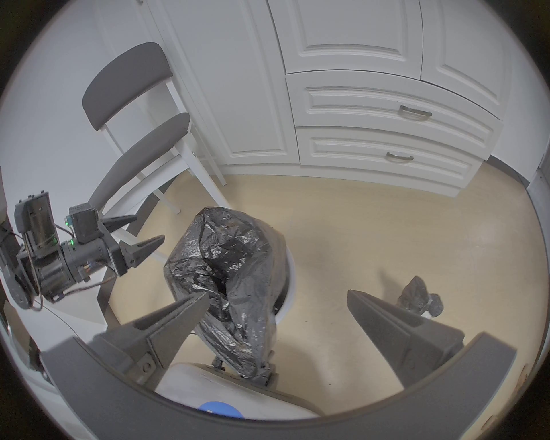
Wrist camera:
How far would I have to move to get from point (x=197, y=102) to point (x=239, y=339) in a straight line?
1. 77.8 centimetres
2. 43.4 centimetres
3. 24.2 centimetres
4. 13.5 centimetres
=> 1
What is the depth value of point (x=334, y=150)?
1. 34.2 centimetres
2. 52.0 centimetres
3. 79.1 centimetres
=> 2
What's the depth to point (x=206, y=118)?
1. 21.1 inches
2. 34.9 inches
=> 1
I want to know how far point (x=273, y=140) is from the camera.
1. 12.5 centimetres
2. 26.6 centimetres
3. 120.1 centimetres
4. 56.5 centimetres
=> 4
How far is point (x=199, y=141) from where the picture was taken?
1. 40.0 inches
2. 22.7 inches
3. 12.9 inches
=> 2
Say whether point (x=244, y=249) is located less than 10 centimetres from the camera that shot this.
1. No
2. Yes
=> 1
